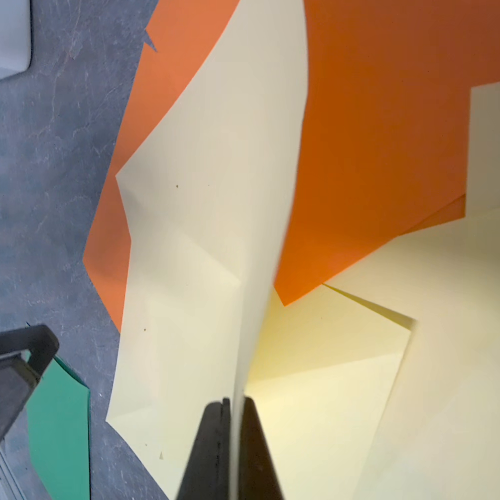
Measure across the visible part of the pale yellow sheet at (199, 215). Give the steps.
Real size: about 30.1 cm
Edges: (154, 478), (235, 10)
Size in pixels = sqrt((235 - 154)^2 + (478 - 10)^2) = 475 px
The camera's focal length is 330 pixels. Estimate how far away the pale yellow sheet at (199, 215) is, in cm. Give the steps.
Distance = focal length * real size / size in pixels = 330 * 30.1 / 475 = 20.9 cm
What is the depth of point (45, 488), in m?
0.448
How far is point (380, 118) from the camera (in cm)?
12.8
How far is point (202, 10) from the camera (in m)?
0.186
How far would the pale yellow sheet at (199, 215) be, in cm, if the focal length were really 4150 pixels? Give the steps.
Distance = focal length * real size / size in pixels = 4150 * 30.1 / 475 = 263.0 cm
